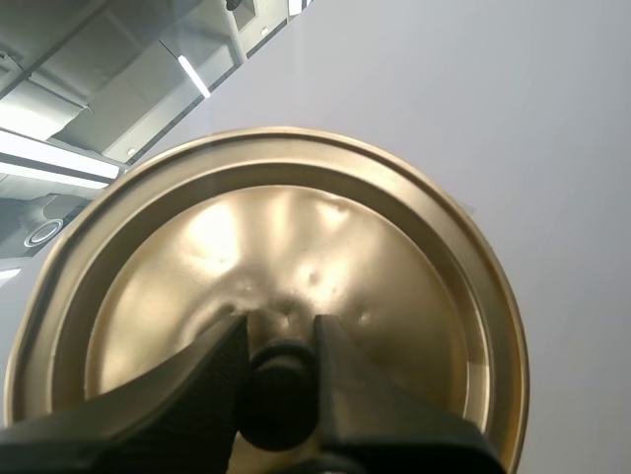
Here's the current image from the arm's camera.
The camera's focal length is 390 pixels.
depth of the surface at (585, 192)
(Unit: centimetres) The estimated depth of the surface at (585, 192) from the camera is 36.1 centimeters.
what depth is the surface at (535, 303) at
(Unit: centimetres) The depth of the surface at (535, 303) is 36.6 centimeters.
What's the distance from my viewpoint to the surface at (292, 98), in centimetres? Judging by eye, the surface at (292, 98) is 40.2 centimeters from the camera.
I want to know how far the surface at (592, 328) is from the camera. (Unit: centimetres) Judging by eye, the surface at (592, 328) is 37.0 centimeters from the camera.
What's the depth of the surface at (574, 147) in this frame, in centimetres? The z-distance from the camera to the surface at (574, 147) is 36.3 centimeters.
